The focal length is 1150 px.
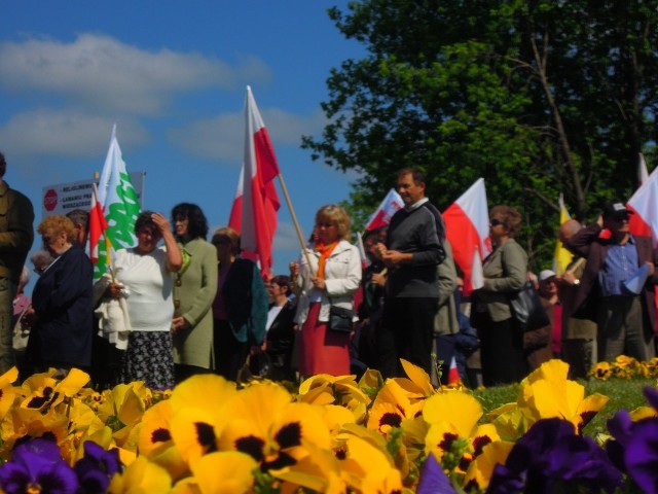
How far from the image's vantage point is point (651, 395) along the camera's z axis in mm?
1075

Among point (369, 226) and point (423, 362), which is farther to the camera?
point (369, 226)

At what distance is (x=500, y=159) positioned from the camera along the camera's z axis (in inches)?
1057

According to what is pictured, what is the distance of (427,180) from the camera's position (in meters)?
27.9

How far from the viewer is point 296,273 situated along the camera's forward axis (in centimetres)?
929

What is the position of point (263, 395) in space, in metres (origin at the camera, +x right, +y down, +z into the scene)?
(-0.07, 0.15, 1.16)

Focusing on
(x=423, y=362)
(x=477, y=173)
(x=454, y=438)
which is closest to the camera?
(x=454, y=438)

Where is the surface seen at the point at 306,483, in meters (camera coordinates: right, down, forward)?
(-0.02, 0.21, 1.04)

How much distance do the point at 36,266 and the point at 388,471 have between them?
9517 millimetres

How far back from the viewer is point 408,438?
1.53 meters

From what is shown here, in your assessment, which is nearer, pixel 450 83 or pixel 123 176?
pixel 123 176

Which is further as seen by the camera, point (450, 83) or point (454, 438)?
point (450, 83)

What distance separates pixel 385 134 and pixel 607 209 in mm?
21504

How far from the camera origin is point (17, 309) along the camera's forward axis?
36.2 feet

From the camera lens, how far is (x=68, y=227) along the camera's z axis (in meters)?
8.66

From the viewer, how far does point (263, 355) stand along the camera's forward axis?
1071 centimetres

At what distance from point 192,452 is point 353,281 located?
23.9ft

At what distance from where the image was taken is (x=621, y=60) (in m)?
28.7

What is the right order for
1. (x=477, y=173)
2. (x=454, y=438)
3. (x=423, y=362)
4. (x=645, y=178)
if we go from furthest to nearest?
(x=477, y=173), (x=645, y=178), (x=423, y=362), (x=454, y=438)

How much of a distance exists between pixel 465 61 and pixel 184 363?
64.5 feet

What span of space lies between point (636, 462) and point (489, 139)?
26.2m

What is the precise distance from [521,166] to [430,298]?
65.7ft

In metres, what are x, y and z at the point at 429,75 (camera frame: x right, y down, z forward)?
(2.46, -4.20, 28.23)
